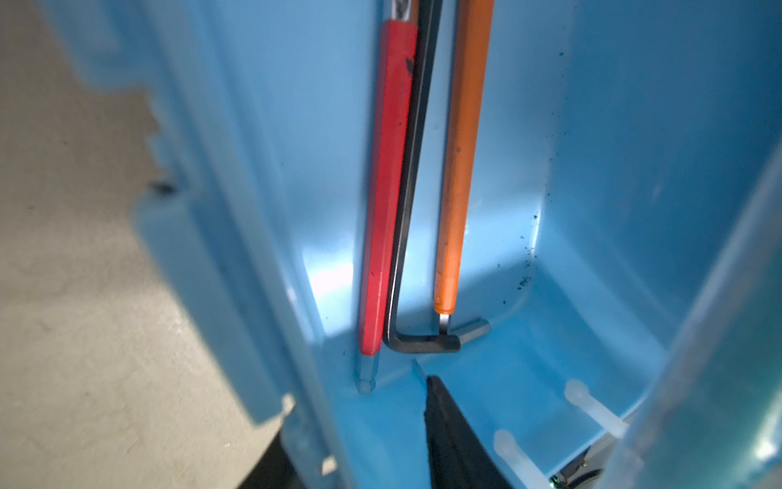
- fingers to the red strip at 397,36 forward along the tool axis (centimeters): 4
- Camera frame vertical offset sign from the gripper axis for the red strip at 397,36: up
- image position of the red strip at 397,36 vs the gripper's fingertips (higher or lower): higher
